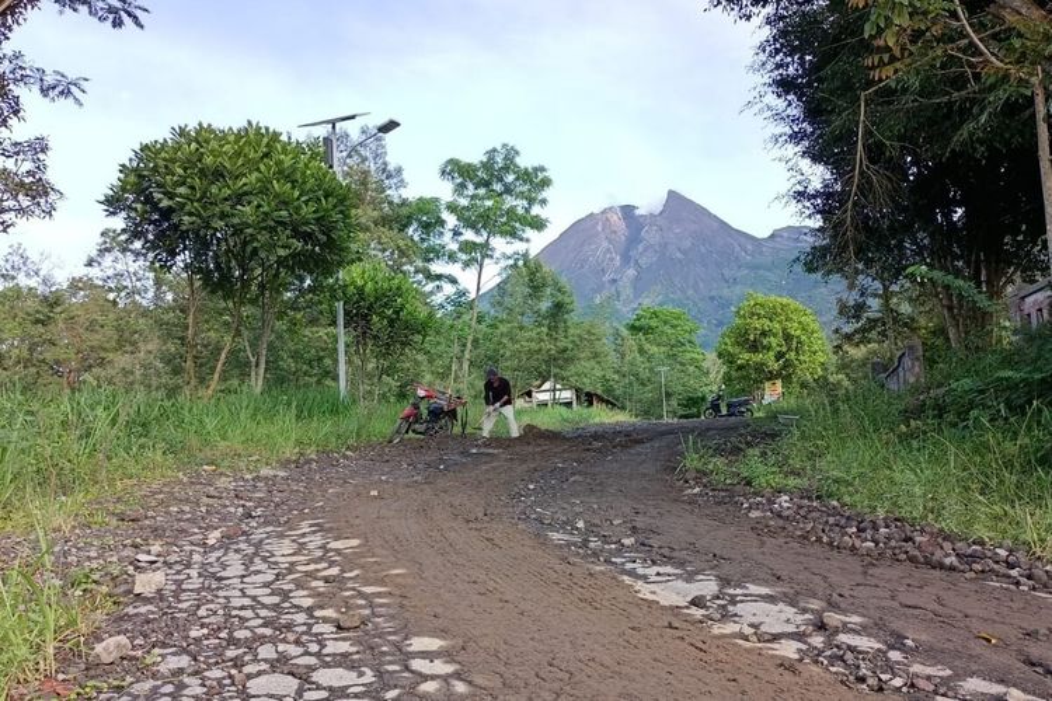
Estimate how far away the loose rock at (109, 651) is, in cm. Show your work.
Edge pixels: (95, 659), (129, 640)
Physical size ~ 14.7 cm
Size in pixels = sqrt((129 - 95)**2 + (659 - 640)**2) = 39 px
Focal length ~ 720 px
Distance from the camera = focal length * physical size / size in pixels = 720 * 14.7 / 39 = 271.4 cm
